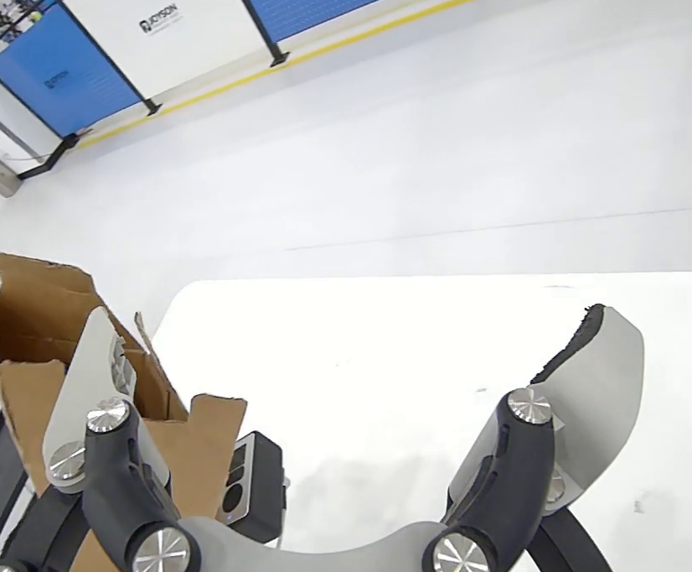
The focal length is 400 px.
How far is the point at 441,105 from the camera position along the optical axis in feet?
5.965

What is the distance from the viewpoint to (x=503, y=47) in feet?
6.102

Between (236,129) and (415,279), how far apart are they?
7.908ft

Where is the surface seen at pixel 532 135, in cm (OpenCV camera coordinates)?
(68.5, -56.1, 148.3)

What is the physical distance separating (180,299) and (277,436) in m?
0.370

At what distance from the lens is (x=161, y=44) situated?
2868 mm

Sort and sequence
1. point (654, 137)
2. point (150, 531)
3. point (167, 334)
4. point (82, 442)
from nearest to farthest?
1. point (150, 531)
2. point (82, 442)
3. point (167, 334)
4. point (654, 137)

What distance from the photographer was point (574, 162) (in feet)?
4.386

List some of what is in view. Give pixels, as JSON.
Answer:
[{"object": "carton", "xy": [39, 332]}]

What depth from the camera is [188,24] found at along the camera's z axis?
2.719 metres

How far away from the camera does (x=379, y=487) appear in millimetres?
425

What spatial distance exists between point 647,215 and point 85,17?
12.065 feet

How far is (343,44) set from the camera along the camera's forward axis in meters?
2.621

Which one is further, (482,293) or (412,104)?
(412,104)

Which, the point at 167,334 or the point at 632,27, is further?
the point at 632,27

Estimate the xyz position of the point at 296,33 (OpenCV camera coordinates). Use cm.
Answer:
(-34.9, -170.6, 264.3)

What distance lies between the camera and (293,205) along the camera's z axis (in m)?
1.859

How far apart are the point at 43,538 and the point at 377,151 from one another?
1885mm
